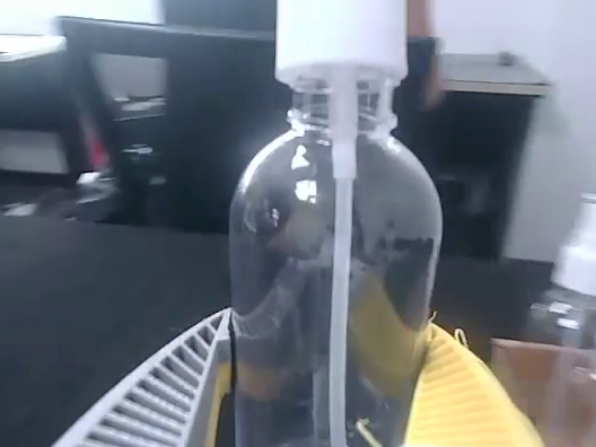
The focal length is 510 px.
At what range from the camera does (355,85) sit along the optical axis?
0.295 ft

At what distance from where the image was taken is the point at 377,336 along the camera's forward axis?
98mm

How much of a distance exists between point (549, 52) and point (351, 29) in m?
1.62

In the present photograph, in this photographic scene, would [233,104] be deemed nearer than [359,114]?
No

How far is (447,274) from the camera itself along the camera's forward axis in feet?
1.52

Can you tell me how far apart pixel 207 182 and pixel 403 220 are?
628 millimetres

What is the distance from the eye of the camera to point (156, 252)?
0.48 metres

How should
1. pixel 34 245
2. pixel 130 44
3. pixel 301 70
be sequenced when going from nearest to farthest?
pixel 301 70 < pixel 34 245 < pixel 130 44

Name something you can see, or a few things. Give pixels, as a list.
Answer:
- clear bottle (333, 248)

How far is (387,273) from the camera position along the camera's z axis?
0.10 metres

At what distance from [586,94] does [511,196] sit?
0.35 metres

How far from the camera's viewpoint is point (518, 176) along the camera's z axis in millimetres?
1597

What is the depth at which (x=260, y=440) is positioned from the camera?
0.360ft

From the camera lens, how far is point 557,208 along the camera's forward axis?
1.56 metres

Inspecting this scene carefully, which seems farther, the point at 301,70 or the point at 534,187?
the point at 534,187

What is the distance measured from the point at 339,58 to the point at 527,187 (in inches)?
65.88

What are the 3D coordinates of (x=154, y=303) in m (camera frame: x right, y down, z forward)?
(-0.113, 0.062, 0.401)

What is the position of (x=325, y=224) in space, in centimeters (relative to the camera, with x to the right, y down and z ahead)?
(0.5, 0.0, 9.2)
